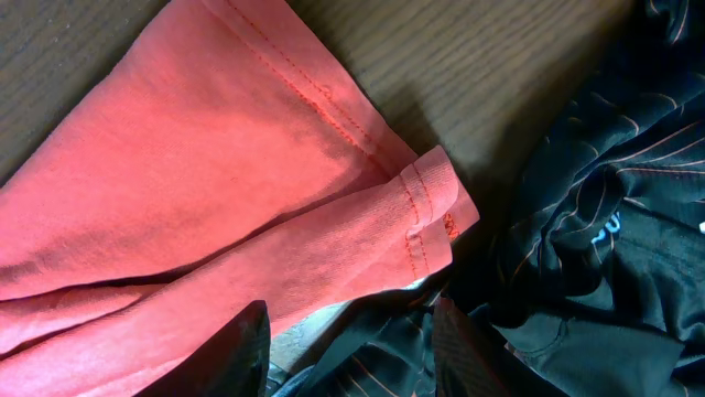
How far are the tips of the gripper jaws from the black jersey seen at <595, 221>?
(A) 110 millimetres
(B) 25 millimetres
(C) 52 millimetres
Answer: (A)
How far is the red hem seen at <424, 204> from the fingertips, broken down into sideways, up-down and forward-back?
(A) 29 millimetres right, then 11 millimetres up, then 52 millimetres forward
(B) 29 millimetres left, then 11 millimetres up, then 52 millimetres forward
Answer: (A)
